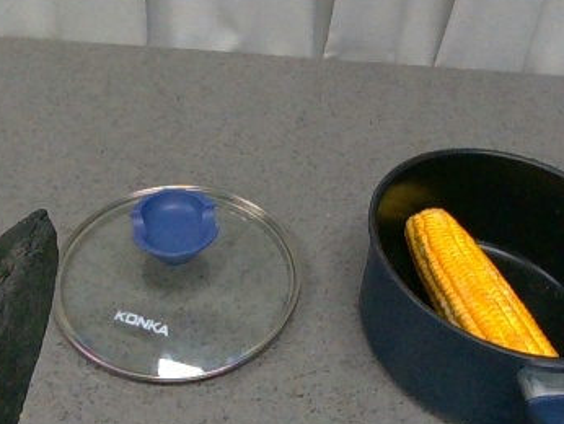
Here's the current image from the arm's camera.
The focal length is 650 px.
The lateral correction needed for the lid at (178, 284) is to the left.
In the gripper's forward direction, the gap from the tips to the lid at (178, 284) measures 25 cm.
